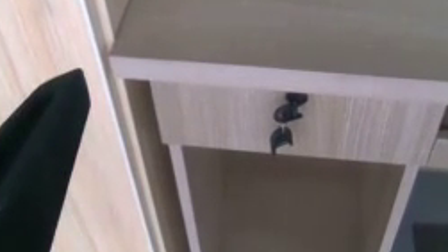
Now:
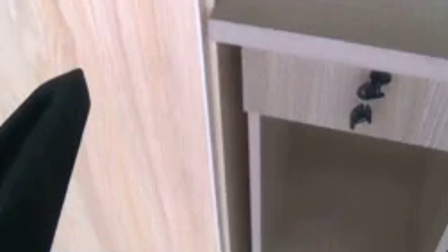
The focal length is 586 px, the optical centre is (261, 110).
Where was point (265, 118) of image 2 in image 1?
[186, 149]
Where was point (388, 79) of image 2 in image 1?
[304, 99]
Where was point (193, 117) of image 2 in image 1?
[110, 155]
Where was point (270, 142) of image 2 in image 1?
[198, 169]
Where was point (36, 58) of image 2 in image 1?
out of view
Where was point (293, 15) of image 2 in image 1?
[198, 42]
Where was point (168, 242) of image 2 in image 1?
out of view
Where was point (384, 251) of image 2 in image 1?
out of view
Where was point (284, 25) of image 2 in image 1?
[190, 55]
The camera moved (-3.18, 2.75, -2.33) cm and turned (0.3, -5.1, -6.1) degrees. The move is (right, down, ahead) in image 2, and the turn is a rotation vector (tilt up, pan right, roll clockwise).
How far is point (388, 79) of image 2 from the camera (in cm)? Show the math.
In image 1: (304, 99)
Lens distortion: small
Without the rotation = (304, 99) rotated by (-0.3, 5.1, 6.1) degrees = (358, 109)
Parallax in x = 358 - 388 = -30 px
Pixels from centre = 358 - 261 = 97 px
Depth = (focal length × move right - pixels from centre × move ahead) / parallax = (586 × (-3.18) - 97 × (-2.33)) / (-30) = (-1863.48 - (-226.01)) / (-30) = -1637.47 / (-30) = 54.6 cm
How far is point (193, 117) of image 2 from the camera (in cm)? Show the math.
In image 1: (110, 155)
Lens distortion: small
Without the rotation = (110, 155) rotated by (-0.3, 5.1, 6.1) degrees = (160, 144)
Parallax in x = 160 - 193 = -33 px
Pixels from centre = 160 - 261 = -101 px
Depth = (focal length × move right - pixels from centre × move ahead) / parallax = (586 × (-3.18) - (-101) × (-2.33)) / (-33) = (-1863.48 - 235.33) / (-33) = -2098.81 / (-33) = 63.6 cm
